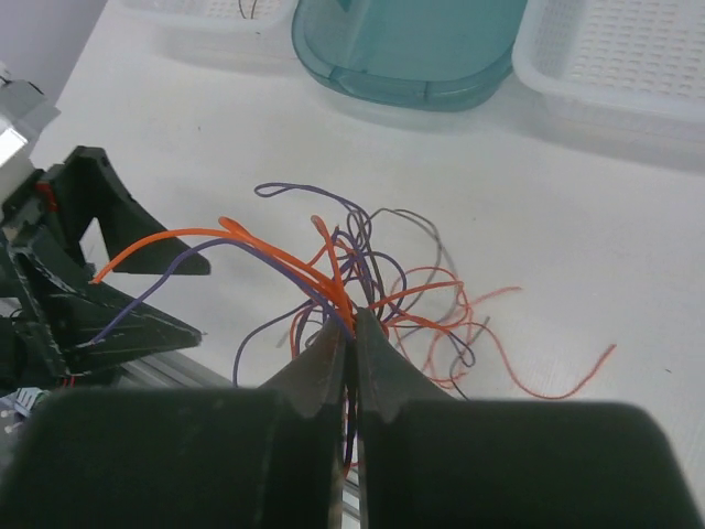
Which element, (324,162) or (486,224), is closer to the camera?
(486,224)

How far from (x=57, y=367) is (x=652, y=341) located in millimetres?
464

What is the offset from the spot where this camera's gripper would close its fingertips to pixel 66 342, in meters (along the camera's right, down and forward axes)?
(-0.176, 0.032, 0.112)

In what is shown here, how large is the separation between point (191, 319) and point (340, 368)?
0.469 m

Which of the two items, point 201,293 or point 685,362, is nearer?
point 685,362

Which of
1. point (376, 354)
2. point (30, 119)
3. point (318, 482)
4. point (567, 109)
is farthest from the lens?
point (567, 109)

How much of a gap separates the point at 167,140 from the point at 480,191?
422 millimetres

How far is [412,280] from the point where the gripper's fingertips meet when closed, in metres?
0.314

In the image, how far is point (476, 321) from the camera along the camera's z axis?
431mm

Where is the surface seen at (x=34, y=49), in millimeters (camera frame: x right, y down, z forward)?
(-517, -338, 692)

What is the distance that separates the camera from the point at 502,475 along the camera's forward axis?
31 millimetres

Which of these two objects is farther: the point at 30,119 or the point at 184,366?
the point at 184,366

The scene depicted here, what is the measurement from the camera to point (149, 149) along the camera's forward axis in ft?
1.960

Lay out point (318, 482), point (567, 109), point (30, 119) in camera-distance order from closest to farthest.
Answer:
point (318, 482) < point (30, 119) < point (567, 109)

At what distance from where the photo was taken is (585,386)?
39.1cm

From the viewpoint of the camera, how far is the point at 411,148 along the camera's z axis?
493 millimetres

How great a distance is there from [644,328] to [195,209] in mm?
509

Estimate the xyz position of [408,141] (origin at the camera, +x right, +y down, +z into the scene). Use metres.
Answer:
(0.059, -0.137, 0.496)

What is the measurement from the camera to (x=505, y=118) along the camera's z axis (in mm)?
468

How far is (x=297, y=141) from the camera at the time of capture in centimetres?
53.6

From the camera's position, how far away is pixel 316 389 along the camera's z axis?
0.261 feet

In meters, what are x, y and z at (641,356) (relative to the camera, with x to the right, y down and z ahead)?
(0.253, 0.085, 0.382)

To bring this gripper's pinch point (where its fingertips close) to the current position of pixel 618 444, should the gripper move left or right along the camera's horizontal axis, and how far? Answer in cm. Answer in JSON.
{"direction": "right", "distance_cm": 2.1}

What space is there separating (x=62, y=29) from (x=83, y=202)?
62.0 cm

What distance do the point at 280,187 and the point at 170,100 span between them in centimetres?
23.4

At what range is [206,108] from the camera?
0.588 m

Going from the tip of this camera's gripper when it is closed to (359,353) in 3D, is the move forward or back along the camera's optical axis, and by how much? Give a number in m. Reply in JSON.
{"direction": "back", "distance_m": 0.047}
